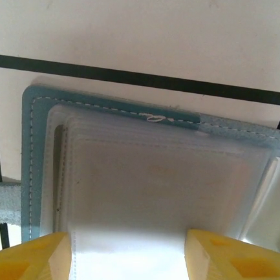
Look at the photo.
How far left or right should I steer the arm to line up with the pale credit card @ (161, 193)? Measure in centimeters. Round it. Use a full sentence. The side-to-side move that centers the gripper on the pale credit card @ (161, 193) is 1 centimeter to the right.
